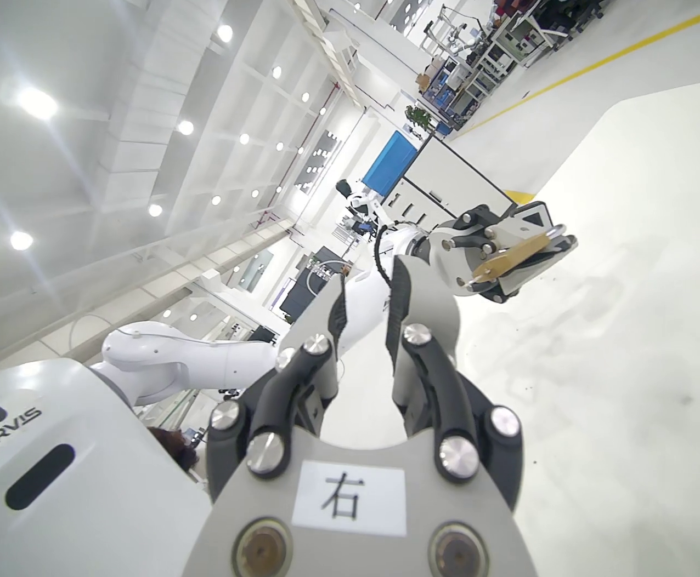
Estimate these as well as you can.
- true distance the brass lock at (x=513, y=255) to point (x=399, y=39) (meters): 6.03
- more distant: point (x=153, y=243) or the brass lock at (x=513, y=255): point (x=153, y=243)
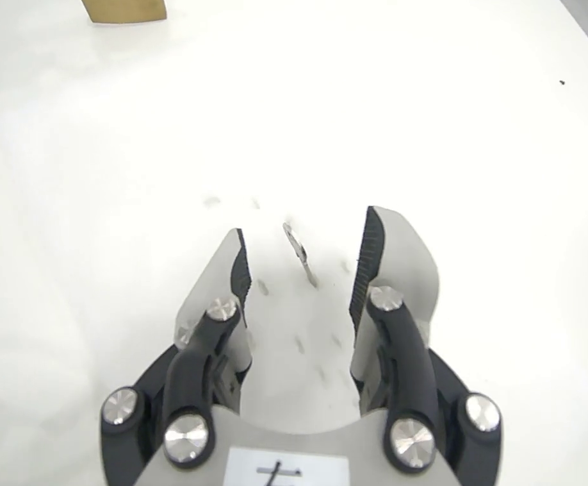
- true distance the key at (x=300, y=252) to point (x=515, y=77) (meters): 0.21
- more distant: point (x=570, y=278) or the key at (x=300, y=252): point (x=570, y=278)
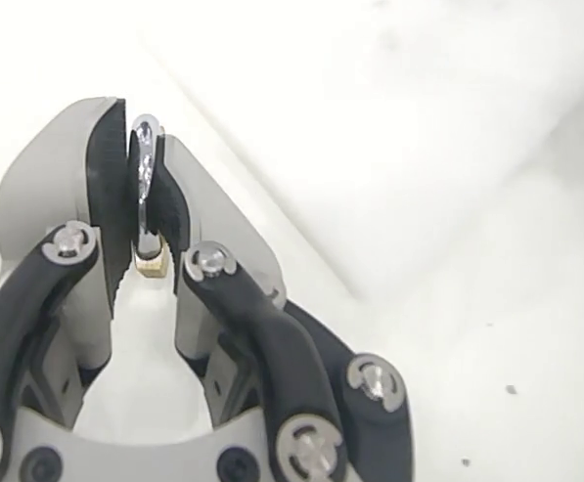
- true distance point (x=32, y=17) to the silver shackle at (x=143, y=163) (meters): 0.13
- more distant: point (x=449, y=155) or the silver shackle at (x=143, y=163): point (x=449, y=155)
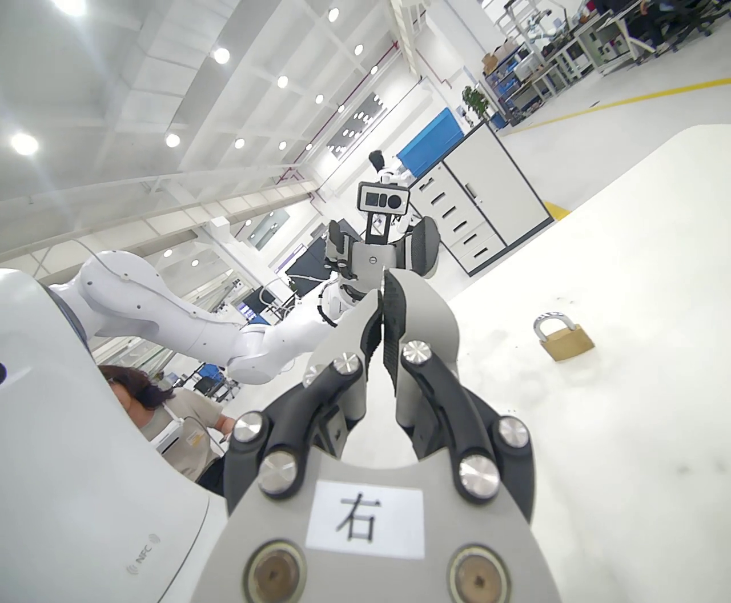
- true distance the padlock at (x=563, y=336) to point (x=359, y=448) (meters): 0.36
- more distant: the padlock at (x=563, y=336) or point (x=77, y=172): point (x=77, y=172)
